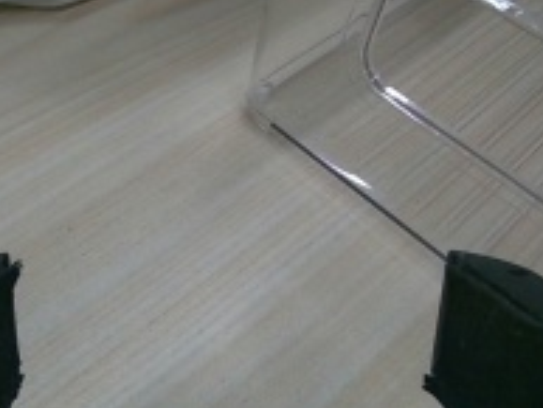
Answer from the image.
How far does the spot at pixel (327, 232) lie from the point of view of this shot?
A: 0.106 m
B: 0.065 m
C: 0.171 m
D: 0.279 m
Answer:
C
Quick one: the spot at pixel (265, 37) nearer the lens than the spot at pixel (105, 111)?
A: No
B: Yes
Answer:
A
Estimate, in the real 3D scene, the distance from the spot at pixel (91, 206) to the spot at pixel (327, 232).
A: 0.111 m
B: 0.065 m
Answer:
B
